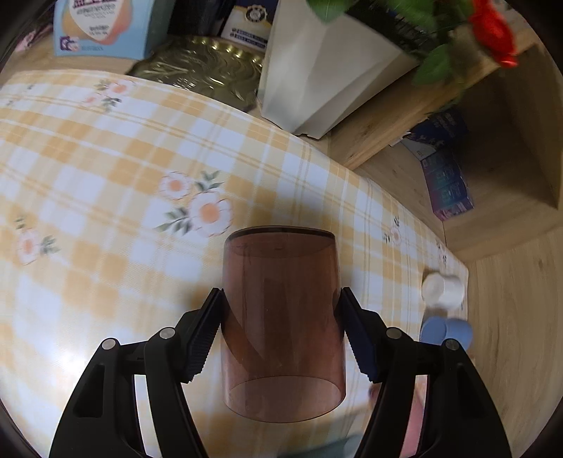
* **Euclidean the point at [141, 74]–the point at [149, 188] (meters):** 0.22
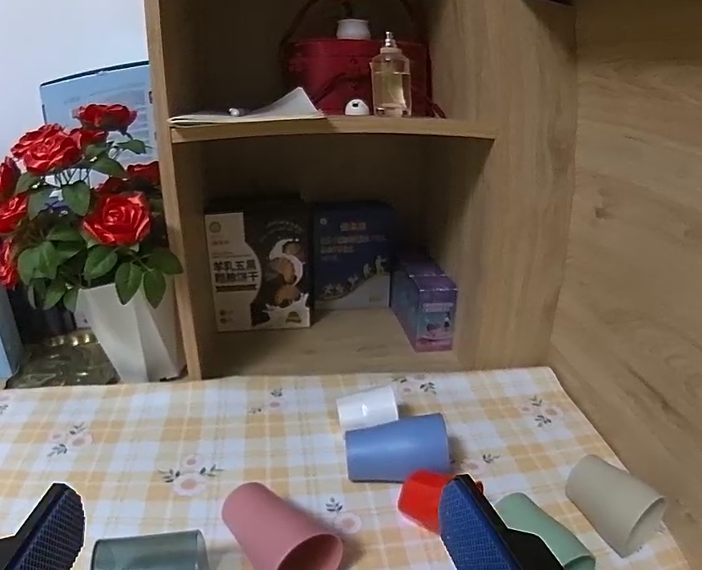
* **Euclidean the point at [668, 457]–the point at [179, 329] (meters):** 0.68
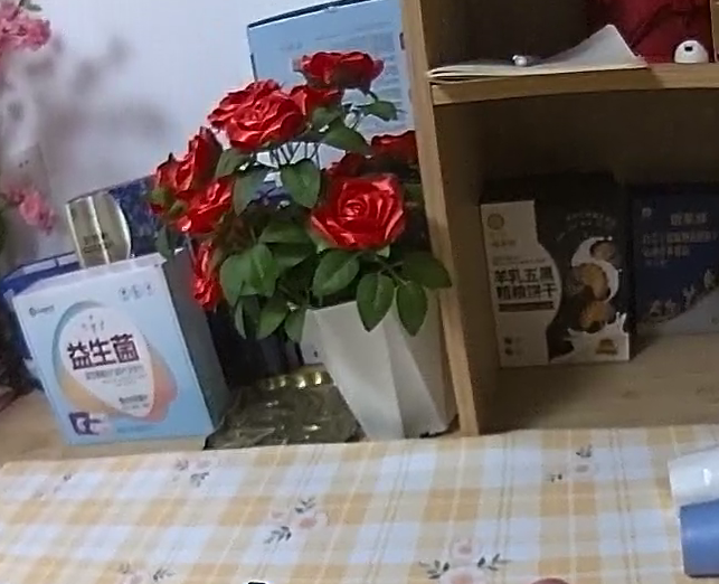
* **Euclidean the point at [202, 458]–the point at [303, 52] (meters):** 0.53
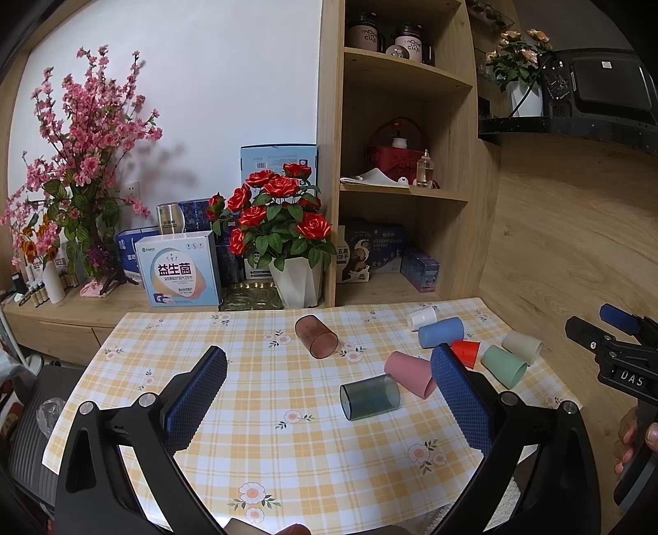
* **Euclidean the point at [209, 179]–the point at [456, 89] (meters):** 0.96
